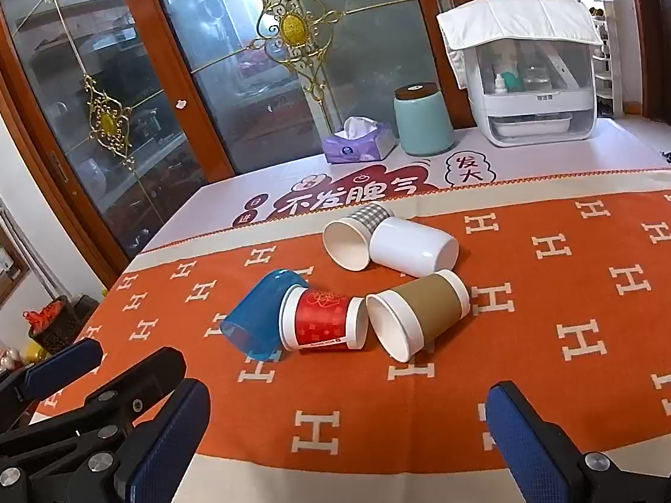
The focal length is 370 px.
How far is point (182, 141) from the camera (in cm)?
107.2
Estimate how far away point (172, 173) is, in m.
1.162
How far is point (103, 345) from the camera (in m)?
0.564
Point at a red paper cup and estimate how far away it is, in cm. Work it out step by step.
Position in the image: (313, 318)
Endpoints: (280, 318), (368, 318)
Size in the image = 368 - 280 = 88 px
Physical size ≈ 9.2 cm
Distance = focal length × physical size / size in the image = 370 × 9.2 / 88 = 38.7 cm
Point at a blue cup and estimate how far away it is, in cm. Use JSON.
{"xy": [250, 326], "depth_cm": 40.0}
